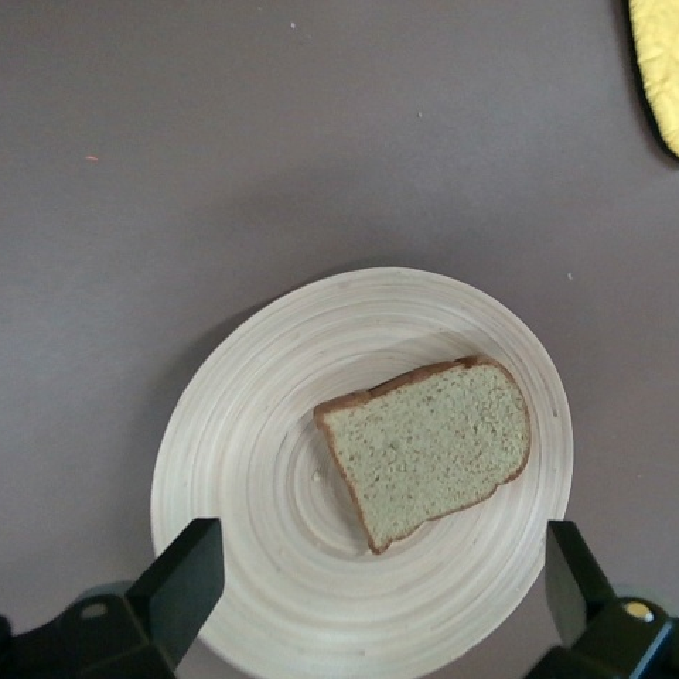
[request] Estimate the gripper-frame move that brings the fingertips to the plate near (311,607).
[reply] left 0.067 m, down 0.146 m and forward 0.216 m
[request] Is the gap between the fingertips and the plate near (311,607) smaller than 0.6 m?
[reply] yep
